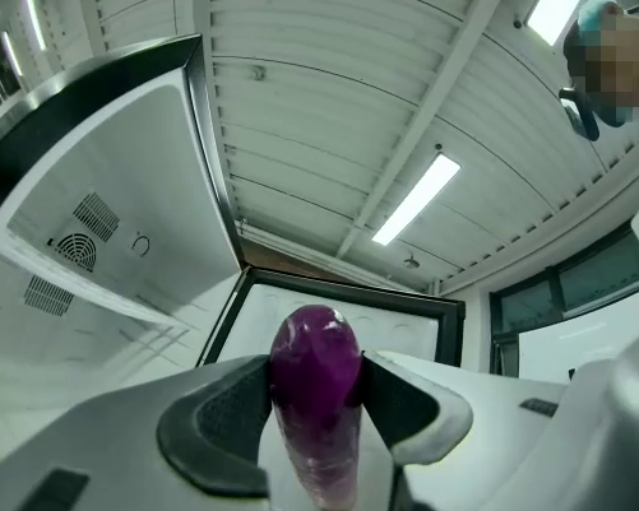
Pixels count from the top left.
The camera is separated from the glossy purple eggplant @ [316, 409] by 0.071 m.
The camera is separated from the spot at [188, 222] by 0.258 m.
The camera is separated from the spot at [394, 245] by 2.651 m.
